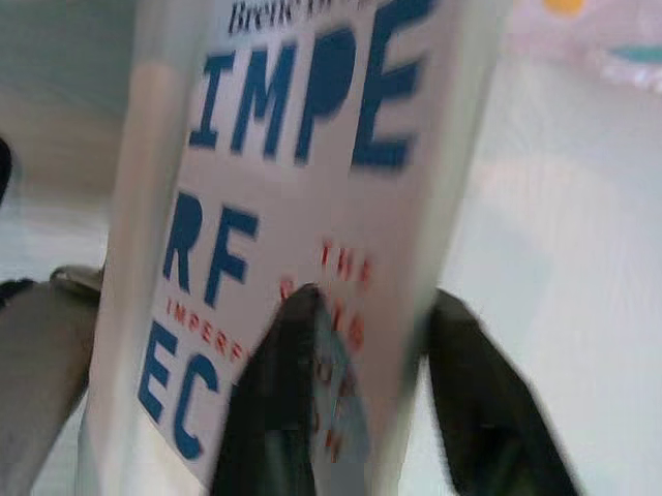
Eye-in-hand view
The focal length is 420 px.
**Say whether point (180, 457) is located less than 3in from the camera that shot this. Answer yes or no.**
no

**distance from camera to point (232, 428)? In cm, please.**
Roughly 6.6cm from the viewpoint.

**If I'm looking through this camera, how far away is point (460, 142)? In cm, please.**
Roughly 8.8cm.

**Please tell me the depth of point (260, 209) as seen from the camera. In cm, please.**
Maybe 12.7cm.

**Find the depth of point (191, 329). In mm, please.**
Maybe 142mm.

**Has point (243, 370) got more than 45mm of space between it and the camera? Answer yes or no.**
yes

